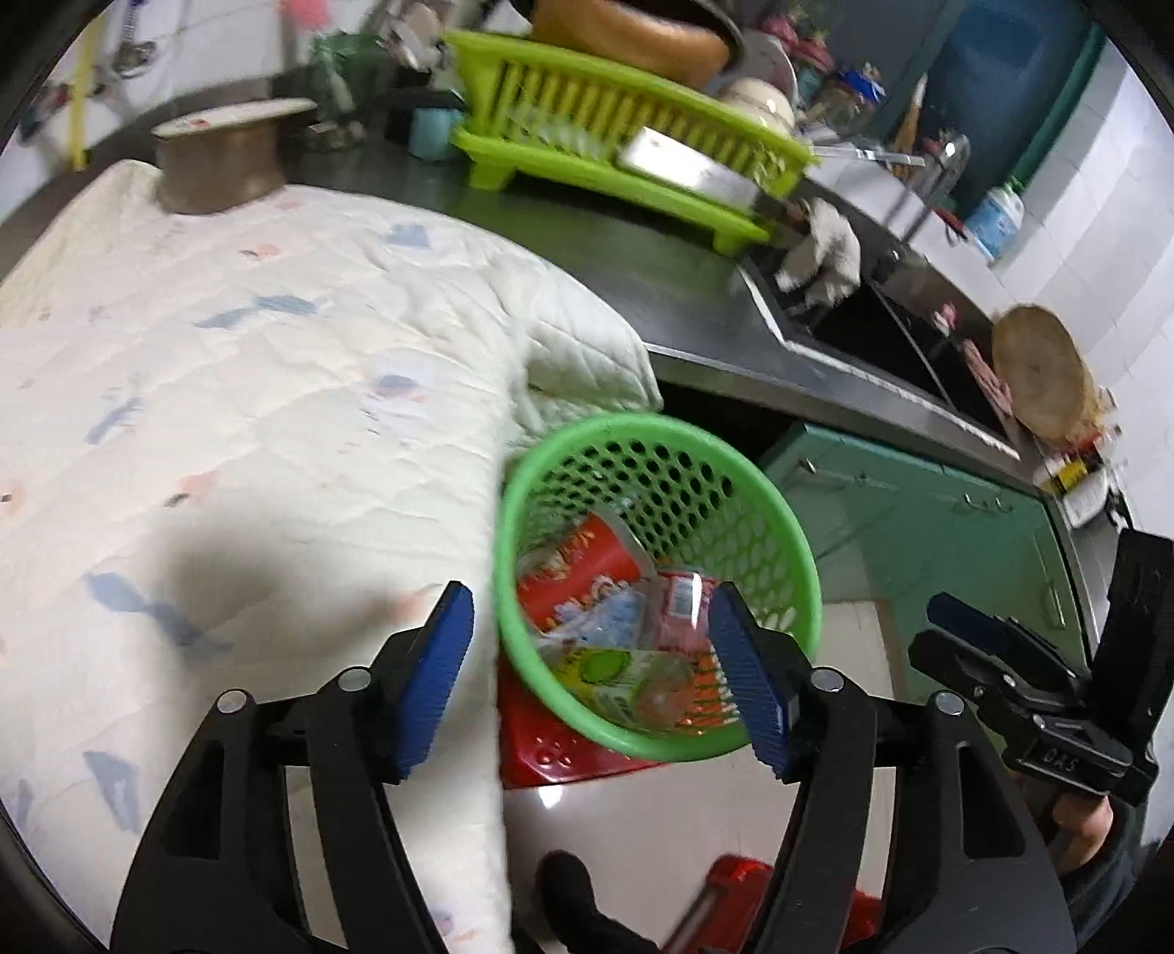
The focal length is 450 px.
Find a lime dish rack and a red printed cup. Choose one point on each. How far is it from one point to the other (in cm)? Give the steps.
Lime dish rack: pixel (624, 147), depth: about 37.1 cm
Red printed cup: pixel (581, 569), depth: about 38.6 cm
Offset in the image plane: about 41.6 cm
Depth offset = 38.6 - 37.1 = 1.5 cm
Total distance = sqrt(offset in the image plane^2 + depth offset^2) = sqrt(41.6^2 + 1.5^2) = 41.6 cm
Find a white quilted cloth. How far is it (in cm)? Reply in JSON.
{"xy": [241, 396], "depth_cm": 19.2}
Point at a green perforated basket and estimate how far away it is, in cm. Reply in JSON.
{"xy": [769, 529], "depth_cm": 38.4}
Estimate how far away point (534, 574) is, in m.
0.394
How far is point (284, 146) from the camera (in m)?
0.268
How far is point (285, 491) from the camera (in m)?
0.178
